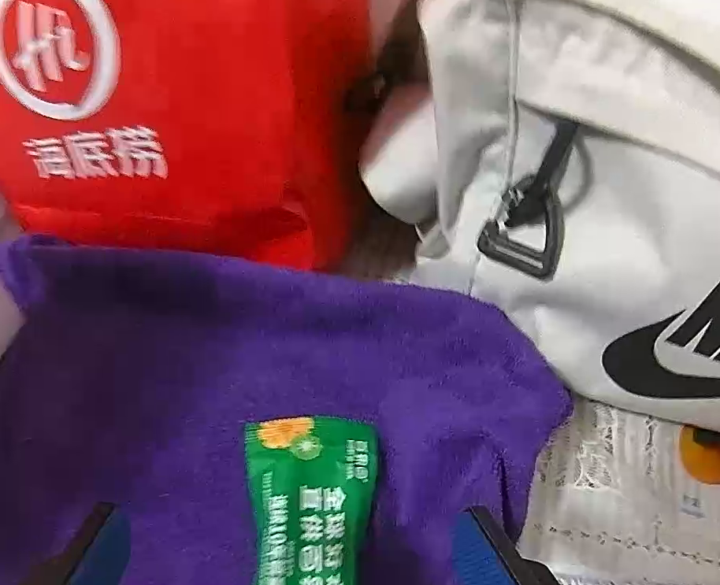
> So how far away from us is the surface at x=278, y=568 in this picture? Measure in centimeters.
15.1 centimeters.
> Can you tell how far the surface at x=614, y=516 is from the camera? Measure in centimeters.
17.4 centimeters.
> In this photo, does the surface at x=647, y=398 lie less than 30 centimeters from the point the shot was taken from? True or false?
True.
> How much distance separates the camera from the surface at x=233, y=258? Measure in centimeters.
23.0 centimeters.
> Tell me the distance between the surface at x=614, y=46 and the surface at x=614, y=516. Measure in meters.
0.185 meters.
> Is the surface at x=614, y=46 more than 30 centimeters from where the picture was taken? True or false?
False.
